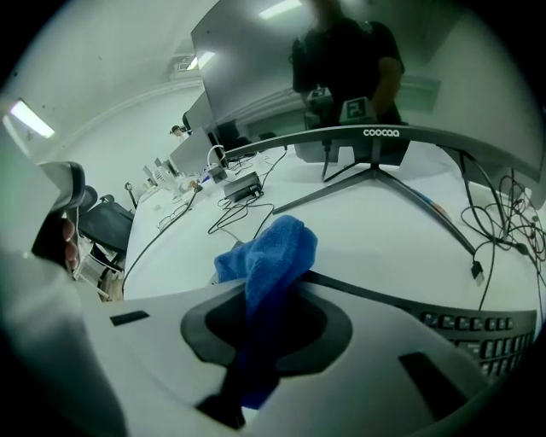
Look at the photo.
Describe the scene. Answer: A wrist or hand-held camera looks over a white desk in a bright room, with the gripper holding a bunched piece of fabric. A large dark monitor on a splayed stand reflects a person, and black cables lie around it. Part of a black keyboard is at the lower right, and more desk clutter and a dark chair are in the background.
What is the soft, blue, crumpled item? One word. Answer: Cloth
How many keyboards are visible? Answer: There is one keyboard visible.
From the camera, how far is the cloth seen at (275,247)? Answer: Roughly 9.6cm
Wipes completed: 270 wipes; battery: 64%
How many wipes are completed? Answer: 270 wipes have been completed.
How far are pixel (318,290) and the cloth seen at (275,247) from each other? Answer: Roughly 4.4cm
